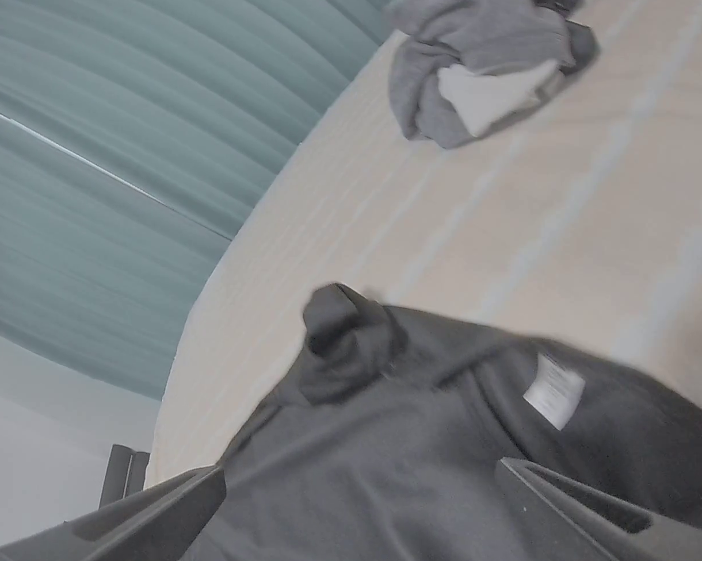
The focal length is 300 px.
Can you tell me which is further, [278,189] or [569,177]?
[278,189]

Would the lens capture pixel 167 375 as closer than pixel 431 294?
No

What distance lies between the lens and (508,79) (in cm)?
20.4

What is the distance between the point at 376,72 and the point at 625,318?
2.838ft

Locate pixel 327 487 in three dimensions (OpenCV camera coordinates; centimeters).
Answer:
(-1.8, 15.2, 18.8)

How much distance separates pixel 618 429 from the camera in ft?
0.28

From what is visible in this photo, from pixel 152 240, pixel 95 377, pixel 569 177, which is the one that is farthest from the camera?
pixel 95 377

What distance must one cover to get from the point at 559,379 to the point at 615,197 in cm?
11.0

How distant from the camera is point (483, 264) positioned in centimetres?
18.7

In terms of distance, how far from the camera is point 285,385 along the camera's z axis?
28.7 cm

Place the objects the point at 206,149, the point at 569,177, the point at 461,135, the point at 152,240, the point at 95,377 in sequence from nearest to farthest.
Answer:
the point at 569,177
the point at 461,135
the point at 206,149
the point at 152,240
the point at 95,377

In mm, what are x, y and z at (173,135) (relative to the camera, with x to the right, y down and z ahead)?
(-816, -692, 1210)

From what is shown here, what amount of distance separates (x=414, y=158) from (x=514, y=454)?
1.013ft

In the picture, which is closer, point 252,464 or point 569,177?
point 569,177

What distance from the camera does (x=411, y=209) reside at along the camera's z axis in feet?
0.93

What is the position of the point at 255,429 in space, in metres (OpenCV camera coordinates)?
(-0.107, 0.163, 0.297)

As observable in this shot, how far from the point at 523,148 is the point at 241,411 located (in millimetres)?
424

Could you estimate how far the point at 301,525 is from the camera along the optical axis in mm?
185

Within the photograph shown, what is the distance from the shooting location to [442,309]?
195 millimetres

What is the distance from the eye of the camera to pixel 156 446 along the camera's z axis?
740 mm

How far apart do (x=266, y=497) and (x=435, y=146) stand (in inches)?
15.58

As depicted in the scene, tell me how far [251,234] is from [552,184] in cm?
87.6

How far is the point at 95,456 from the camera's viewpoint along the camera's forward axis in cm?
155.0
